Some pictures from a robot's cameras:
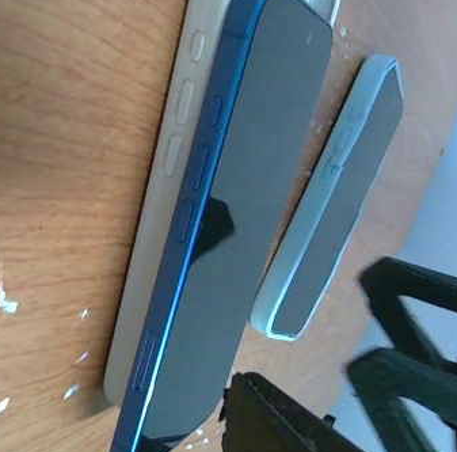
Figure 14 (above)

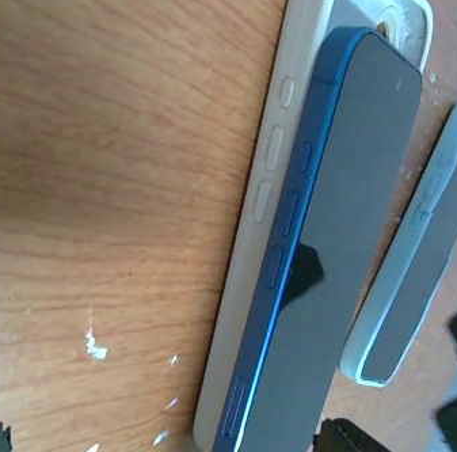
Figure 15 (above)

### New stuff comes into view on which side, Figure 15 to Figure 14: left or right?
Right.

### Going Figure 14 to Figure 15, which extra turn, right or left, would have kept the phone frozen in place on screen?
Right.

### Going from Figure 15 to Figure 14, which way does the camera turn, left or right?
Right.

